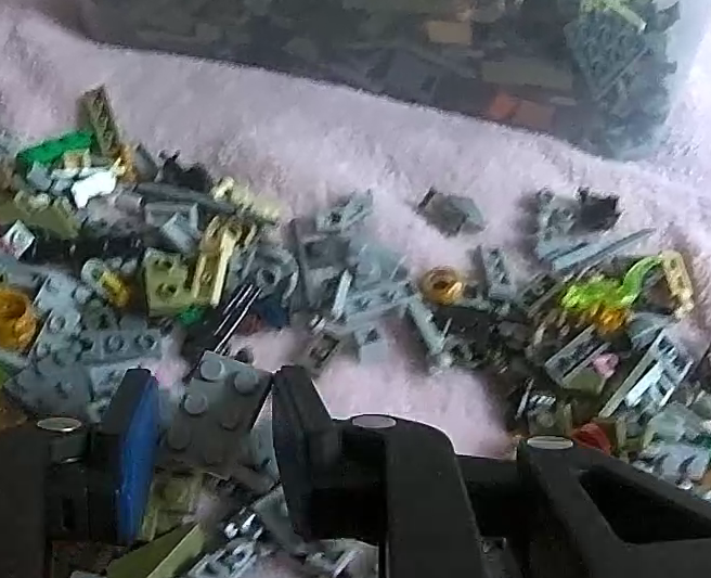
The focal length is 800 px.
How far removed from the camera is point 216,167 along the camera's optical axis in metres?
0.264

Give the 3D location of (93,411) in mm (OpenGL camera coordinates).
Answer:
(-64, -32, -194)

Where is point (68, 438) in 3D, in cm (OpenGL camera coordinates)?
(-3.4, -1.9, -9.2)

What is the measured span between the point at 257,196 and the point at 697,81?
20.7cm

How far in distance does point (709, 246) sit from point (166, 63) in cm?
21.5

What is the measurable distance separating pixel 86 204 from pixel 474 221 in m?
0.125

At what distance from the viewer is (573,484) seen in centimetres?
8.6

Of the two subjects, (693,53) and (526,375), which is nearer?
(526,375)

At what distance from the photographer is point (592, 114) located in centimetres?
28.0

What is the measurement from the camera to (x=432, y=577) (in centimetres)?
6.8

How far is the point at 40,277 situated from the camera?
8.96 inches

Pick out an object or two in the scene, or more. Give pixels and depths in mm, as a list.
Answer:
- grey studded plate (221, 401): 151 mm

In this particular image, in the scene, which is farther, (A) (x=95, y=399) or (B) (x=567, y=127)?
(B) (x=567, y=127)

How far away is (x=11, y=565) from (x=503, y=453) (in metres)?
0.161

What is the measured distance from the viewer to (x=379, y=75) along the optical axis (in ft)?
0.960

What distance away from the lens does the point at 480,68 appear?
0.279m

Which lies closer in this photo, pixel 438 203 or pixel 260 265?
pixel 260 265

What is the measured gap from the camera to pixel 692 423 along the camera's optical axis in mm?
213
